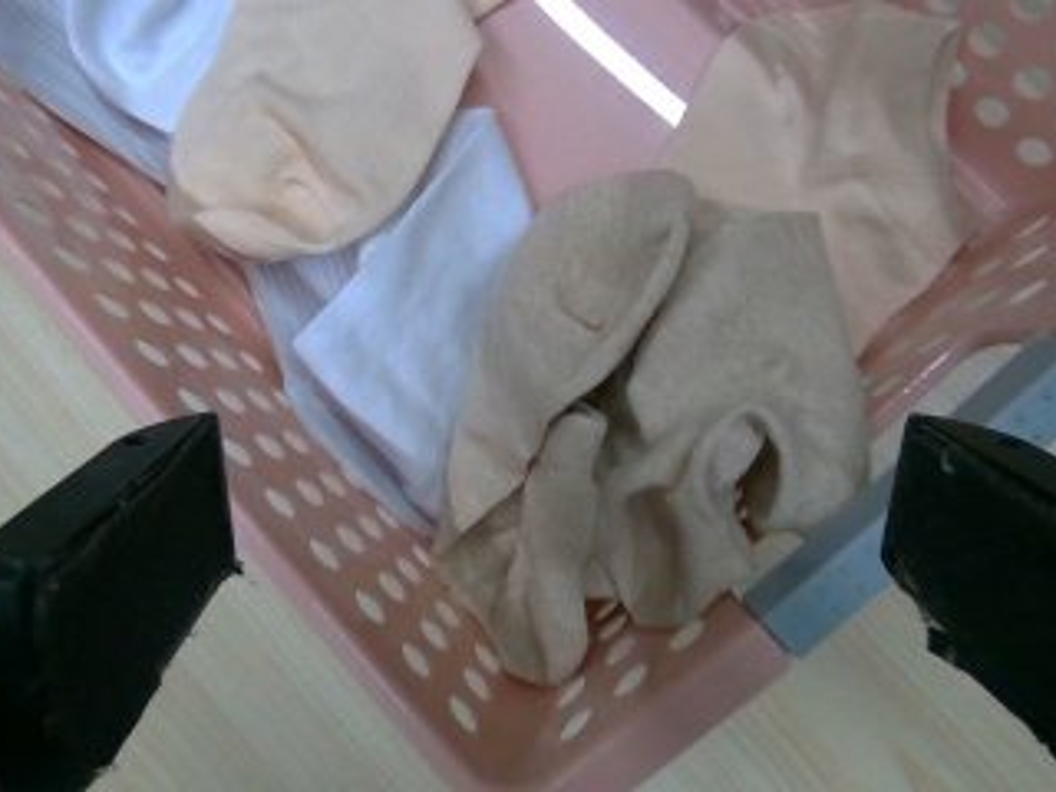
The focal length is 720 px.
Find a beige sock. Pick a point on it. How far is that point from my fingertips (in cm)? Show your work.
Where the fingertips would meet: pixel (550, 437), depth ~ 11.2 cm
Beige sock: pixel (321, 103), depth ~ 20.5 cm
Ahead = object depth - fingertip depth = 20.5 - 11.2 = 9.3 cm
Right of the fingertips ~ -5.8 cm
Down from the fingertips ~ -9.0 cm
Straight-line distance = sqrt(ahead**2 + right**2 + down**2) = sqrt(9.3**2 + (-5.8)**2 + (-9.0)**2) = 14.2 cm
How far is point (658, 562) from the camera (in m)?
0.155
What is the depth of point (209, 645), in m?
0.231
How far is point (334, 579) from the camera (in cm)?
15.2
